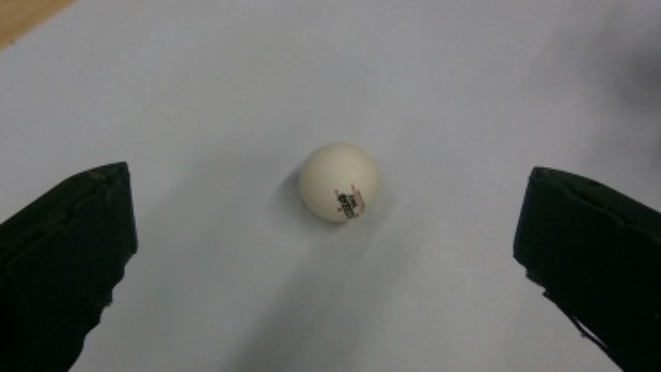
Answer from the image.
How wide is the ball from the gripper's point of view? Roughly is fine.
4 cm
